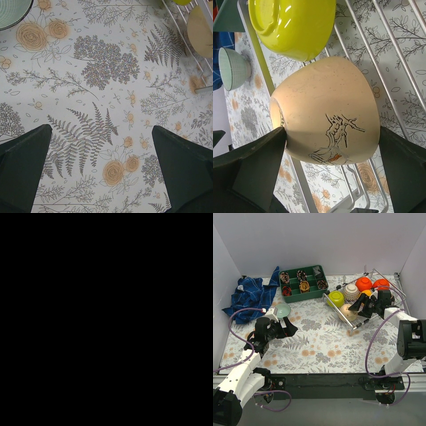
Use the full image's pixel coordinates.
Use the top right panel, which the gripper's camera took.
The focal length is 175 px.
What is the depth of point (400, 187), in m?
0.101
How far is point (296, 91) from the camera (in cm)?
13.5
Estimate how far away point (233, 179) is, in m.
0.071
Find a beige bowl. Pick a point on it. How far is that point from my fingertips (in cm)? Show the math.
Where the fingertips would meet: at (332, 130), depth: about 14.9 cm
Beige bowl: at (325, 101), depth: about 13.3 cm
Ahead = object depth - fingertip depth = 13.3 - 14.9 = -1.6 cm
Right of the fingertips: about -0.5 cm
Down from the fingertips: about -2.4 cm
Distance = sqrt(ahead^2 + right^2 + down^2) = sqrt((-1.6)^2 + (-0.5)^2 + (-2.4)^2) = 2.9 cm
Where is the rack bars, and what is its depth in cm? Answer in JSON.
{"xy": [394, 40], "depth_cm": 13.8}
